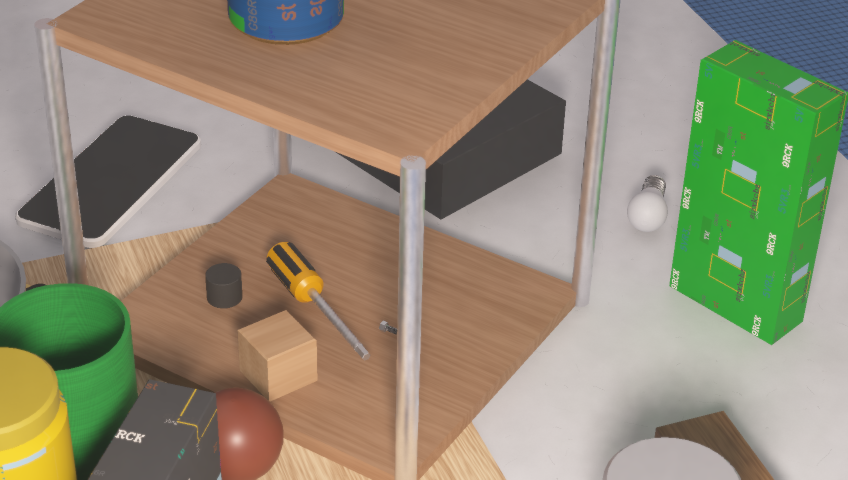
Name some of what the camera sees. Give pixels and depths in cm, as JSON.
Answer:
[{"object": "ball", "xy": [247, 434], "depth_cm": 99.5}, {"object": "bulb", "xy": [649, 205], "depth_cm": 122.4}]

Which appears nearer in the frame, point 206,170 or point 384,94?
point 384,94

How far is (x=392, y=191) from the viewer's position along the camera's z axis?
127.5cm

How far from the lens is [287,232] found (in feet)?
3.966

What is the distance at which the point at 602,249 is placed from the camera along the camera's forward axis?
1.225 meters

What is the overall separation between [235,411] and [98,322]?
0.314 ft

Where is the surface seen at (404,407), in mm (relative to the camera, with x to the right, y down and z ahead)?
(-11, 94, 974)

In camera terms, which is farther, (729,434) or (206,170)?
(206,170)

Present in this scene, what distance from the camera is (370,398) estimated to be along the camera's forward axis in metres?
1.074

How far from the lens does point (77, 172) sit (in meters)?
1.271

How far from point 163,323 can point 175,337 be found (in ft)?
0.055

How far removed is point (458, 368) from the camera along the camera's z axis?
1.099 meters

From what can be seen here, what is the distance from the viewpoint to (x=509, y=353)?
1112 millimetres

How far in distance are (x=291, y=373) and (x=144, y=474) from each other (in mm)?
191

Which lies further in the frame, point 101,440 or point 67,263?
point 67,263

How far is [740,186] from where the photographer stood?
1.104m

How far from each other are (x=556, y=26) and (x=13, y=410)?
372 mm

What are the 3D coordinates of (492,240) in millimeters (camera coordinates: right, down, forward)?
(49, 0, 1230)
